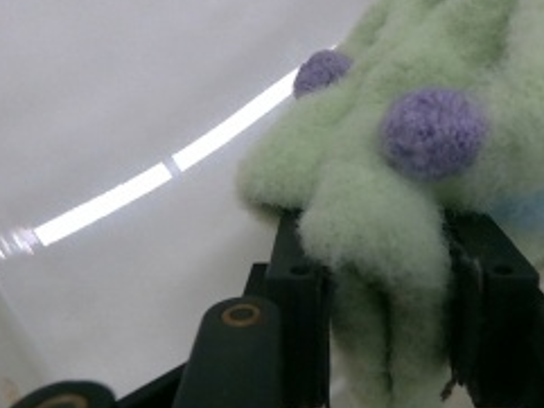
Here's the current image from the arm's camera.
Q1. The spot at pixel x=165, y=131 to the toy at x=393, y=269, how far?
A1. Approx. 3.8 inches

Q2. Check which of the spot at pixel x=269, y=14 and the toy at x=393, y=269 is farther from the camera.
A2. The spot at pixel x=269, y=14

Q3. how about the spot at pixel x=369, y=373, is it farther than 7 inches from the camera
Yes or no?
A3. No

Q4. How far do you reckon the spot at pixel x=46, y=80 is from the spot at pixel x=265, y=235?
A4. Approx. 3.1 inches

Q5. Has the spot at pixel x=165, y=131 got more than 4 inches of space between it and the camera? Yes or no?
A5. Yes

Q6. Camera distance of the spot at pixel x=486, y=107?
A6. Approx. 2.9 inches

